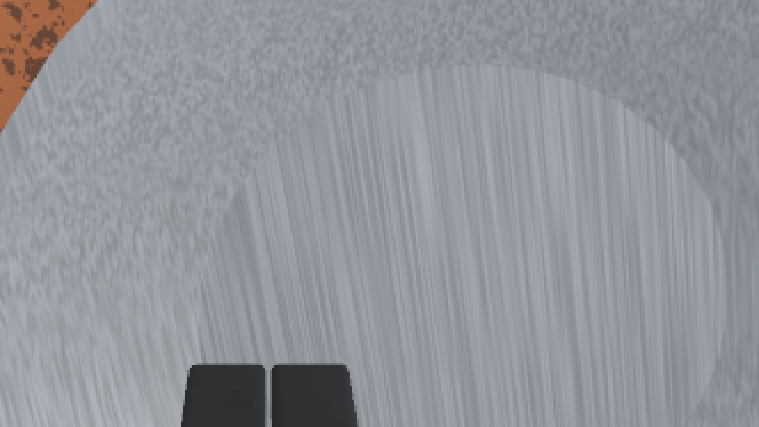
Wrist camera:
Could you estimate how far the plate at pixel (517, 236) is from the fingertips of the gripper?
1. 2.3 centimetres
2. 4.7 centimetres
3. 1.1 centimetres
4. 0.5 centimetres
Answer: 2
